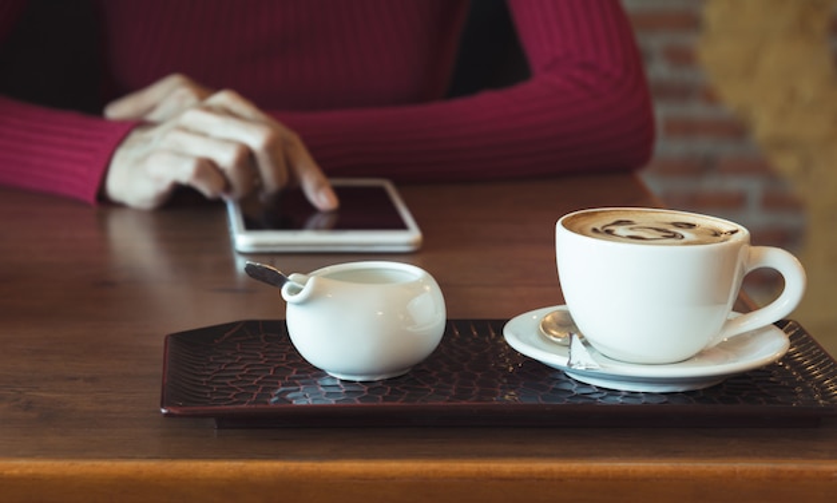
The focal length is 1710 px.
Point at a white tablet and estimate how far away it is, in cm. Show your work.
Location: (325, 229)
Endpoints: (230, 224), (412, 218)
Span in the image = √((412 - 230)² + (224 - 218)²) = 182 px
True span ≈ 13.7 cm
Distance = focal length · true span / span in the image = 1710 · 13.7 / 182 = 128.7 cm
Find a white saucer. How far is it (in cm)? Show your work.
Location: (650, 375)
Endpoints: (506, 340), (781, 356)
Span in the image = √((781 - 506)² + (356 - 340)²) = 275 px
True span ≈ 14.3 cm
Distance = focal length · true span / span in the image = 1710 · 14.3 / 275 = 88.9 cm
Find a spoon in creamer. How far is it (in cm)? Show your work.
Location: (268, 274)
Endpoints: (245, 266), (301, 286)
Span in the image = √((301 - 245)² + (286 - 266)²) = 59 px
True span ≈ 3.2 cm
Distance = focal length · true span / span in the image = 1710 · 3.2 / 59 = 92.7 cm
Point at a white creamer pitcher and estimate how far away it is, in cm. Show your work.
Location: (365, 319)
Endpoints: (286, 317), (445, 319)
Span in the image = √((445 - 286)² + (319 - 317)²) = 159 px
True span ≈ 8.3 cm
Distance = focal length · true span / span in the image = 1710 · 8.3 / 159 = 89.3 cm
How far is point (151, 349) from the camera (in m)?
0.975
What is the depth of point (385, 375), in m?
0.888
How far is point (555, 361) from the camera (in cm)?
88.3
